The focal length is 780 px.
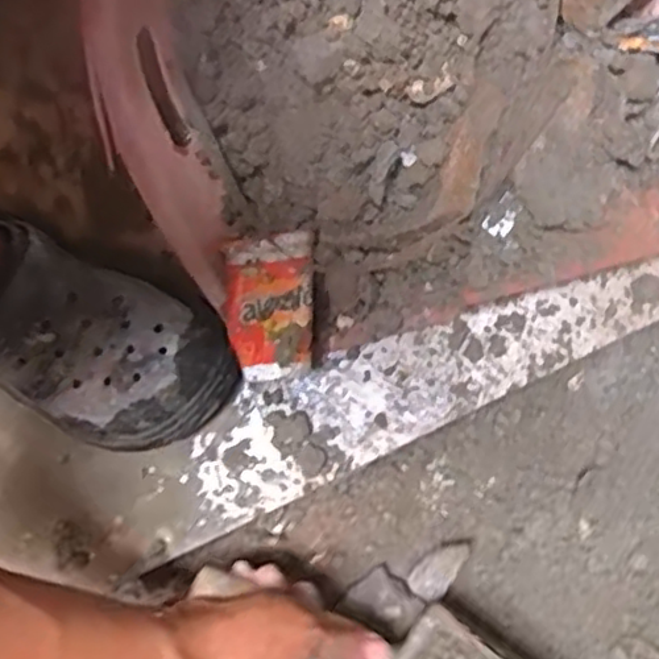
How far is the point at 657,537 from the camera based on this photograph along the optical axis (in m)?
0.574

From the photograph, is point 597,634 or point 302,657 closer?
point 302,657

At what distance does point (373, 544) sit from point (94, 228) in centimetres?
30.8

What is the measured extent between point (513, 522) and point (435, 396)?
0.117m

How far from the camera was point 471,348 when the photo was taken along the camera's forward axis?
54.7cm

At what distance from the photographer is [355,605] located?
0.583 meters

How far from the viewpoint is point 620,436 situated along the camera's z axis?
22.99 inches

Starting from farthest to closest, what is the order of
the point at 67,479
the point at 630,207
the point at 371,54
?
the point at 67,479
the point at 630,207
the point at 371,54

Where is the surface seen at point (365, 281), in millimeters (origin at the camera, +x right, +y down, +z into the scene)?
(26, -33, 527)

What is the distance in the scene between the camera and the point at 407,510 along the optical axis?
600 millimetres

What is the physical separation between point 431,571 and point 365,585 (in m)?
0.047

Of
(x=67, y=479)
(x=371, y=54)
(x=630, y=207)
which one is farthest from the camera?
(x=67, y=479)

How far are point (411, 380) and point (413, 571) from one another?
138 mm

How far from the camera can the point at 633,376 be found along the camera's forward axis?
1.910 feet

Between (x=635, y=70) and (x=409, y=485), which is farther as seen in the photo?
(x=409, y=485)

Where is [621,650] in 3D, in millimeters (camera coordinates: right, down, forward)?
(208, 223, 575)

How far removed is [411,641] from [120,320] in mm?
278

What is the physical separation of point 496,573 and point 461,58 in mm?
368

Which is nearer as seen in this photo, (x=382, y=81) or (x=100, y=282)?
(x=382, y=81)

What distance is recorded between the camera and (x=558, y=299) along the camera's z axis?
53.9 cm

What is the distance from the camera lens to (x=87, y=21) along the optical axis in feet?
1.545

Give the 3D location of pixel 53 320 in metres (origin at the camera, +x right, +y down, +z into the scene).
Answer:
(-0.169, -0.009, 0.523)

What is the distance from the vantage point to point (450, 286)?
536 millimetres
